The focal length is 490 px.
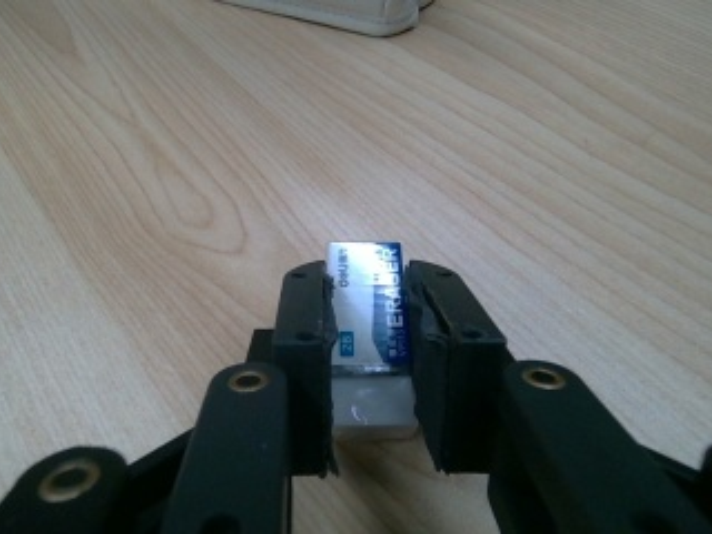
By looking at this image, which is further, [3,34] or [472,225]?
[3,34]

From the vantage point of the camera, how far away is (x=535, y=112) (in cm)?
16.0

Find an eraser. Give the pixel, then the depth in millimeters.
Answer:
(368, 305), 88 millimeters

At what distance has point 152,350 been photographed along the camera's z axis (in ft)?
0.370

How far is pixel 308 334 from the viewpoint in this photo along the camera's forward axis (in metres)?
0.070

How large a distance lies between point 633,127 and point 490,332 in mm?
122

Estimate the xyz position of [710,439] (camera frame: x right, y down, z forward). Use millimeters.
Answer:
(74, 36, 105)

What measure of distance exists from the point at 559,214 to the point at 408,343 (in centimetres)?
7.6

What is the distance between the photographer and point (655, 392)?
0.110 m

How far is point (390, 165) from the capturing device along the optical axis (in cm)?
14.6

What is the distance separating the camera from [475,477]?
0.099m

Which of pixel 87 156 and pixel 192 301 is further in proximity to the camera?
pixel 87 156

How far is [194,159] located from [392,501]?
11.1 cm

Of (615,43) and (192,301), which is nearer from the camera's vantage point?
(192,301)

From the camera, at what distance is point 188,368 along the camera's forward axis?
4.35 inches

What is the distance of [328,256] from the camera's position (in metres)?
0.093

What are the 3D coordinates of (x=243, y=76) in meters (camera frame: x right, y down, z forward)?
(-0.040, -0.068, 0.169)

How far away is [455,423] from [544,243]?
76 millimetres
